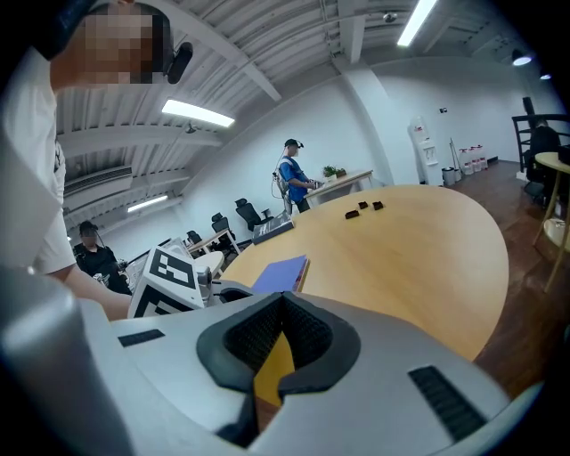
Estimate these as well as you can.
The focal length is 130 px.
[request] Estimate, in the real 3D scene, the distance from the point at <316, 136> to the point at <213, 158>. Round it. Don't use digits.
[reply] two hundred sixty-five centimetres
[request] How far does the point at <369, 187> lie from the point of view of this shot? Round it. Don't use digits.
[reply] two hundred thirty-three centimetres
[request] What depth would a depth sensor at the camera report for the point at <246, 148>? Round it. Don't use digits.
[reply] two hundred eighty centimetres
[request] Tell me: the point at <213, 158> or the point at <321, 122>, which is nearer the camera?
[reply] the point at <321, 122>
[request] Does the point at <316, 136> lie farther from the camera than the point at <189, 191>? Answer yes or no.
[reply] no
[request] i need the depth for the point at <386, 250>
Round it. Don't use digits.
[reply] twenty-five centimetres
